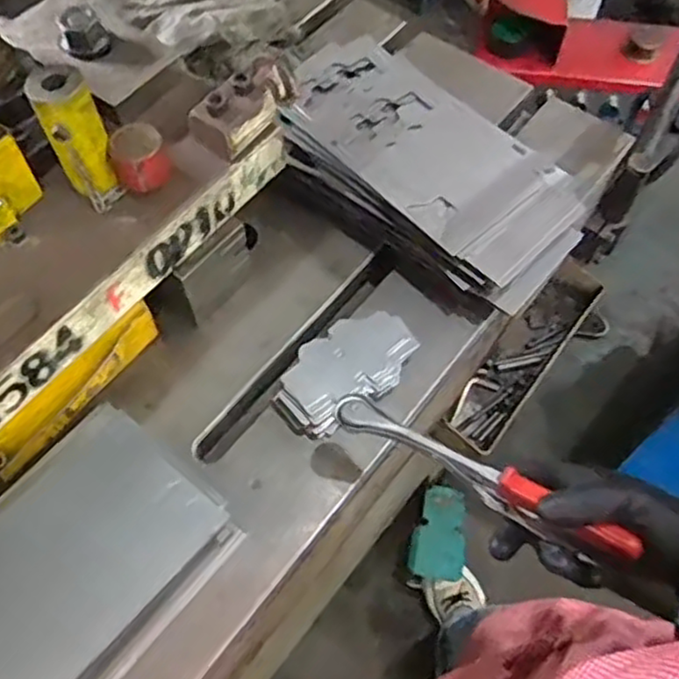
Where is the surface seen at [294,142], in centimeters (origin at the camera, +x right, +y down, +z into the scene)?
(-4.4, -19.3, 67.6)

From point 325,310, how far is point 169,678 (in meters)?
0.34

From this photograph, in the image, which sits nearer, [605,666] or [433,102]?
[605,666]

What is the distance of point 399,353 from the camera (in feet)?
1.96

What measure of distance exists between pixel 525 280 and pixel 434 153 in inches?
5.81

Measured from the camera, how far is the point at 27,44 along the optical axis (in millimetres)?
596

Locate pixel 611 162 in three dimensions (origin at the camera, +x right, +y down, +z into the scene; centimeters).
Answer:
(29.5, -19.2, 74.8)

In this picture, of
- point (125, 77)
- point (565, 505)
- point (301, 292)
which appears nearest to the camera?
point (565, 505)

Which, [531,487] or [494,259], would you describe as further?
[494,259]

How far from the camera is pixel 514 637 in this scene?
0.69 m

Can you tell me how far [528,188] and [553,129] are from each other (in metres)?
0.16

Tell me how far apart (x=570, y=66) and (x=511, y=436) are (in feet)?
3.02

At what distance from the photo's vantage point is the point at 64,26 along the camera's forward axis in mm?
578

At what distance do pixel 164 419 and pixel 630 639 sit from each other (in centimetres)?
40.1

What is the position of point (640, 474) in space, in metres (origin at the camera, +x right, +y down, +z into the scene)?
(0.531, 0.237, 1.217)

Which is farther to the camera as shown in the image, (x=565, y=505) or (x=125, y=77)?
(x=125, y=77)

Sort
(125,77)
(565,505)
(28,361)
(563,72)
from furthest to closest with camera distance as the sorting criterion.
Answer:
(563,72)
(125,77)
(28,361)
(565,505)

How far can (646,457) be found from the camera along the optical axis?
3.952 feet

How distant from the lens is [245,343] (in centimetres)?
63.9

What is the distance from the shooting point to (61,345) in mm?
507

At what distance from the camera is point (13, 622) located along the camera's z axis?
1.543 ft

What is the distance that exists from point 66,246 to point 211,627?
0.31 meters

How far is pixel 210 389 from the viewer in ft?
2.00
